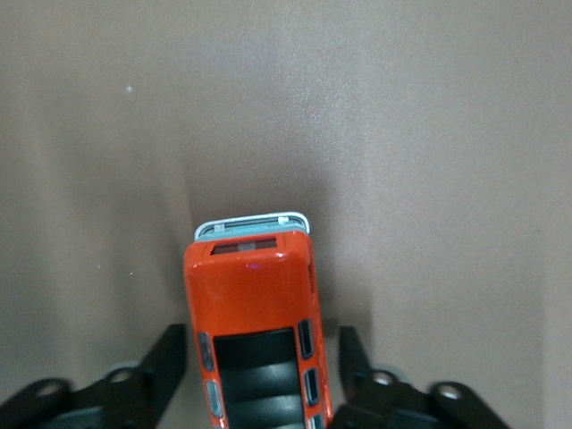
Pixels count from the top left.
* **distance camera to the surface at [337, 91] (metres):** 0.16
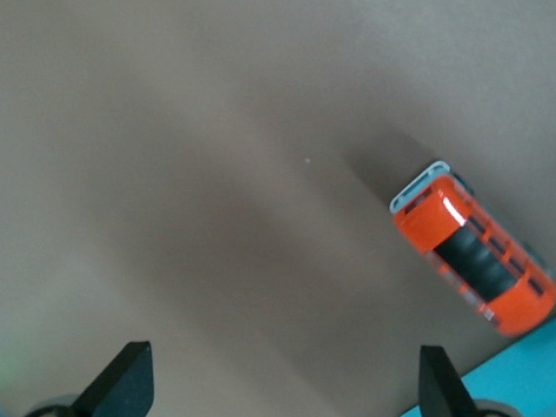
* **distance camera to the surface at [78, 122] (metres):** 0.38
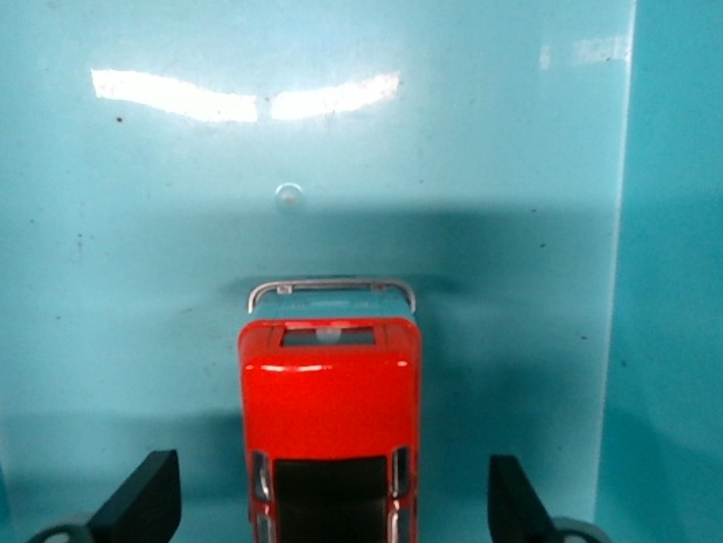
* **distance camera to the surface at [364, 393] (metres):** 0.13
